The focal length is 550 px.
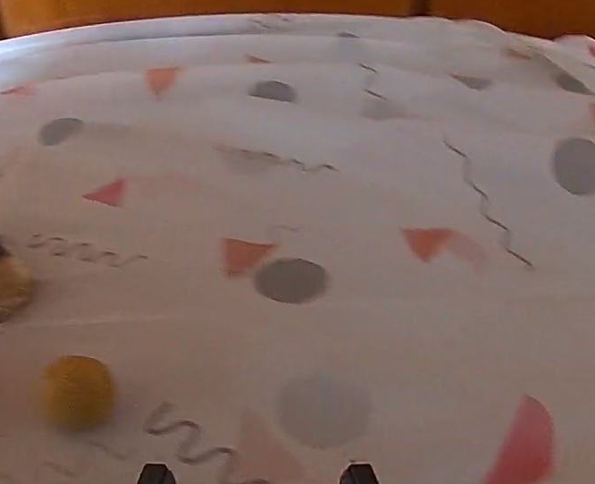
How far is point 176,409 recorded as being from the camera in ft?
0.572

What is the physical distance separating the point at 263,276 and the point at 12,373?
108 millimetres

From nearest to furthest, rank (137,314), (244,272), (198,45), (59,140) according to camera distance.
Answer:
(137,314) → (244,272) → (59,140) → (198,45)

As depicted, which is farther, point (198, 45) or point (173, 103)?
point (198, 45)

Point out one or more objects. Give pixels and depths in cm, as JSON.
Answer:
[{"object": "patterned white tablecloth", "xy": [448, 210], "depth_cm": 26.6}]

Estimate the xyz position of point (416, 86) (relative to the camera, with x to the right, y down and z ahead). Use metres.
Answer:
(0.077, -0.102, 0.341)

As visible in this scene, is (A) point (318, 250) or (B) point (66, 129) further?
(B) point (66, 129)

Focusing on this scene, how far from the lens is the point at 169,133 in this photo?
324mm

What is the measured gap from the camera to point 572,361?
0.191 meters

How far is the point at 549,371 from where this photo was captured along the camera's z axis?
18.7cm

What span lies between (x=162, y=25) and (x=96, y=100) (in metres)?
0.135

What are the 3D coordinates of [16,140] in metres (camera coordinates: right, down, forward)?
(-0.181, -0.072, 0.324)

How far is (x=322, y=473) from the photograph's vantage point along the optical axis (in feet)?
0.509

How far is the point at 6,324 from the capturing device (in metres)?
0.203

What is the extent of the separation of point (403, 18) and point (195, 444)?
0.418 meters

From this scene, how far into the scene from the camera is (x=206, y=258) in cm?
23.6

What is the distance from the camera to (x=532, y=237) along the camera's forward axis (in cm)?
24.9

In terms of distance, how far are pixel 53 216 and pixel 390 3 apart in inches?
13.53
